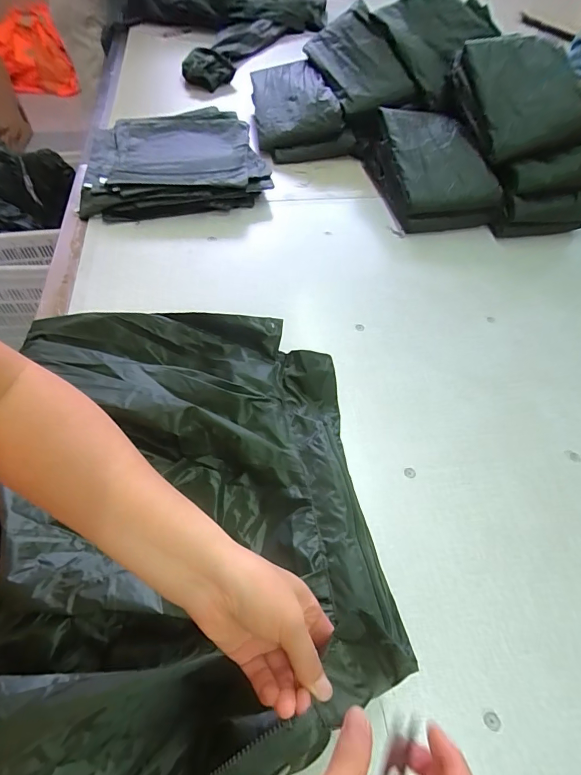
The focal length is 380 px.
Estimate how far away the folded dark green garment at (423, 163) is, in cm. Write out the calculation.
Edges: (365, 171), (492, 171)
Real span ≈ 26.1 cm
Span in pixels = 492 − 365 = 127 px
Distance = focal length × real span ÷ span in pixels = 380 × 26.1 ÷ 127 = 78.1 cm
